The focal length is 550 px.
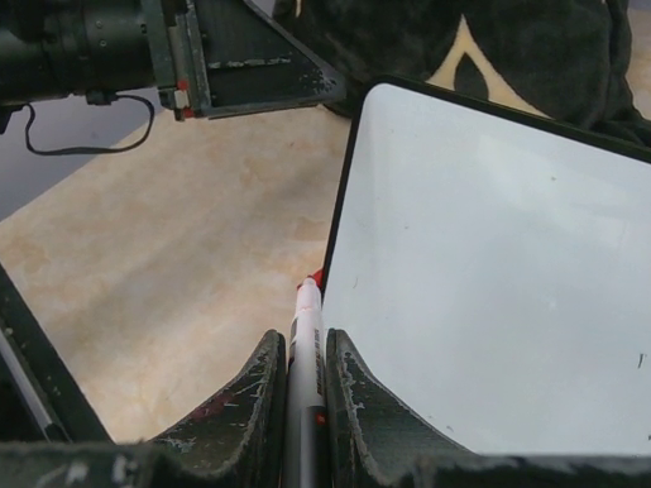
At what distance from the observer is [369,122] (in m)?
0.320

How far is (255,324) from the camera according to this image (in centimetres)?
46.0

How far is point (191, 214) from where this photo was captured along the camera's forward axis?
0.573 m

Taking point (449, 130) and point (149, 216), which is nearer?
point (449, 130)

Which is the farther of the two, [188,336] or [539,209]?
[188,336]

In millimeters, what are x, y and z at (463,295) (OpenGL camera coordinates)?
(75, -28, -298)

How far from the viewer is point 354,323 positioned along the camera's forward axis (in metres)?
0.355

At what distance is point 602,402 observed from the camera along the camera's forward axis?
25.0 centimetres

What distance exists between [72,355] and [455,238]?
36.6cm

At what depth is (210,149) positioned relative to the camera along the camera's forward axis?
640mm

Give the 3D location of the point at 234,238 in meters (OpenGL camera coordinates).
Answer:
(-0.088, 0.005, -0.533)

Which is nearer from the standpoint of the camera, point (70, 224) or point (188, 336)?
point (188, 336)

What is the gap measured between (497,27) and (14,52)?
0.354 metres

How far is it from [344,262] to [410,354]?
0.072 meters

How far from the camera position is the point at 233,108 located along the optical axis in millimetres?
285

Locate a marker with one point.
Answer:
(305, 307)

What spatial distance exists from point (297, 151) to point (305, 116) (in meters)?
0.060

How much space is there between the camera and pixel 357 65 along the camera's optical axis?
0.517 meters
